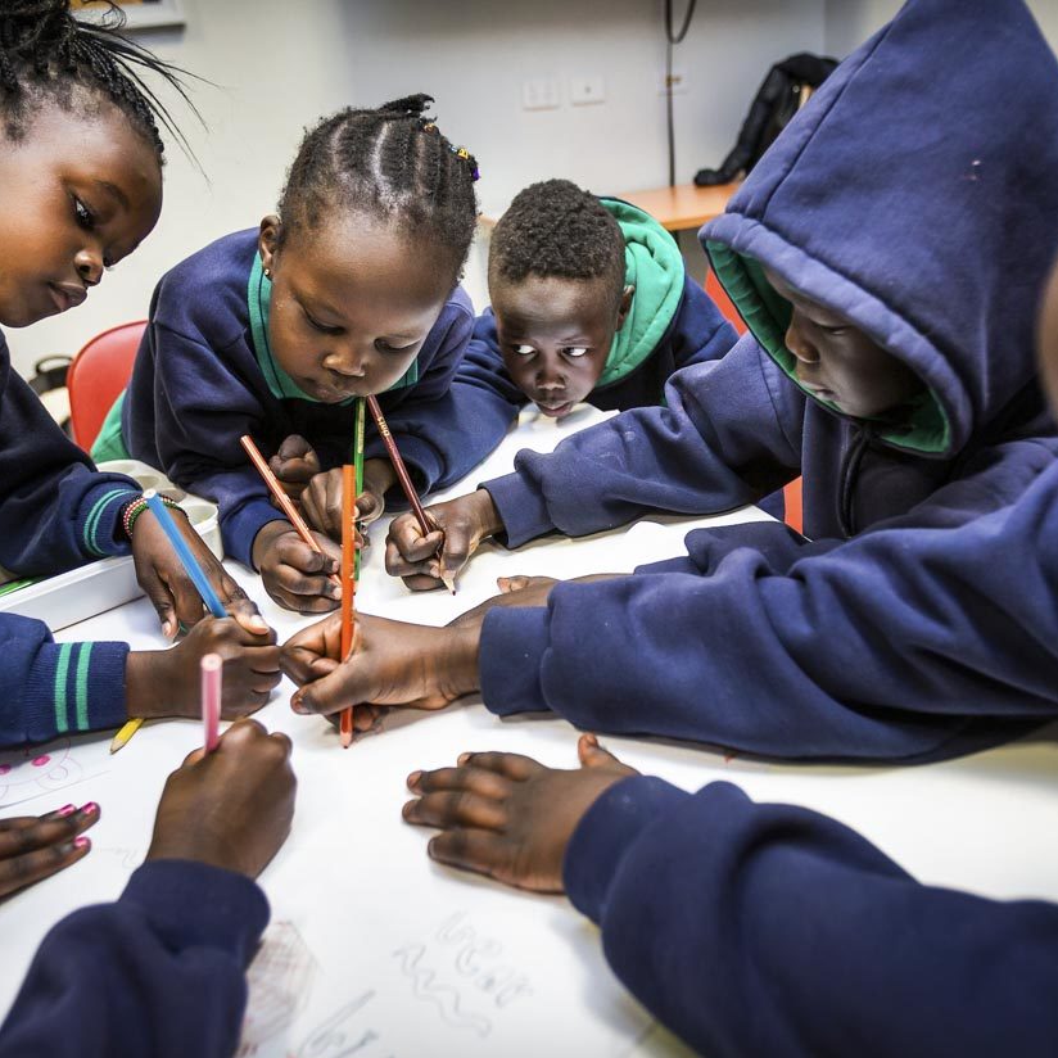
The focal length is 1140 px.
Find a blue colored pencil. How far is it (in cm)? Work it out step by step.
Pixel: (184, 554)
Opposite edges: (148, 491), (222, 616)
Apparent span = sqrt((222 - 148)^2 + (616 - 491)^2) = 145 px
Actual span: about 8.6 cm
Distance = focal length * actual span / apparent span = 1140 * 8.6 / 145 = 67.6 cm
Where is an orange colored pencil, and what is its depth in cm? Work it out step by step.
Pixel: (348, 588)
Opposite edges: (346, 746), (349, 464)
Apparent span = sqrt((349 - 346)^2 + (746 - 464)^2) = 282 px
Actual span: about 15.9 cm
Distance = focal length * actual span / apparent span = 1140 * 15.9 / 282 = 64.3 cm
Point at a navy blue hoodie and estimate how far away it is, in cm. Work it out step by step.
Pixel: (265, 403)
Opposite edges: (131, 372), (496, 438)
Apparent span = sqrt((496 - 131)^2 + (438 - 372)^2) = 371 px
Actual span: about 29.8 cm
Distance = focal length * actual span / apparent span = 1140 * 29.8 / 371 = 91.6 cm
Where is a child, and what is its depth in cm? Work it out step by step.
Pixel: (317, 343)
Opposite edges: (226, 548), (432, 99)
Apparent span = sqrt((432 - 226)^2 + (548 - 99)^2) = 494 px
Actual span: about 38.1 cm
Distance = focal length * actual span / apparent span = 1140 * 38.1 / 494 = 87.9 cm
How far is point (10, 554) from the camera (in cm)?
84.0
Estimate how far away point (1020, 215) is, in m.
0.590
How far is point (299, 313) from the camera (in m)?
0.843
